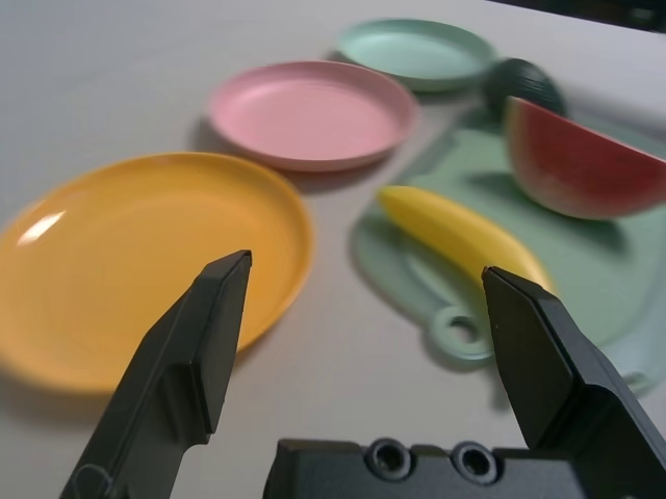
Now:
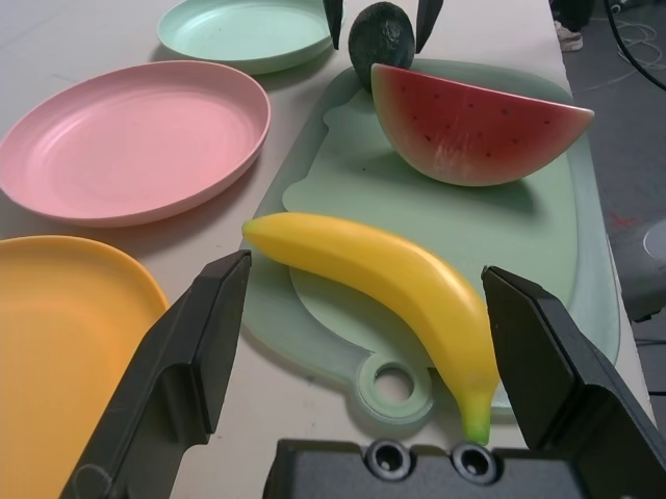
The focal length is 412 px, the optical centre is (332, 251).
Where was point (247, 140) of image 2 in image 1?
[386, 135]
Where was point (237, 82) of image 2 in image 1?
[391, 92]
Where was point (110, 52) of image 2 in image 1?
[297, 47]
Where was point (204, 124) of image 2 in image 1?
[359, 116]
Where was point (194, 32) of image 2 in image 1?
[369, 46]
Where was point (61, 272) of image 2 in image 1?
[239, 187]
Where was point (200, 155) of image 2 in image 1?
[351, 137]
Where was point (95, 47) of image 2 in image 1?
[285, 41]
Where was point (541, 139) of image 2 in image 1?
[641, 188]
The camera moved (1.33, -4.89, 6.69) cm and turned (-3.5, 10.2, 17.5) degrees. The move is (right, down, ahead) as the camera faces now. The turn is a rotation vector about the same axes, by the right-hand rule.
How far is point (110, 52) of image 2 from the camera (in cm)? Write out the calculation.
Same point in image 1: (297, 47)
Lens distortion: small
With the camera's turn undone = (297, 47) rotated by (3.5, -10.2, -17.5) degrees = (150, 38)
Disparity in x = 150 - 110 = 40 px
Pixels from centre = 150 - 332 = -182 px
Depth = (focal length · move right - pixels from centre · move ahead) / disparity = (412 · 1.33 - (-182) · 6.69) / 40 = (547.96 - (-1217.58)) / 40 = 1765.54 / 40 = 44.1 cm
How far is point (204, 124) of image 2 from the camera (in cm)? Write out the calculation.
Same point in image 1: (359, 116)
Lens distortion: small
With the camera's turn undone = (359, 116) rotated by (3.5, -10.2, -17.5) degrees = (239, 95)
Disparity in x = 239 - 204 = 35 px
Pixels from centre = 239 - 332 = -93 px
Depth = (focal length · move right - pixels from centre · move ahead) / disparity = (412 · 1.33 - (-93) · 6.69) / 35 = (547.96 - (-622.17)) / 35 = 1170.13 / 35 = 33.4 cm
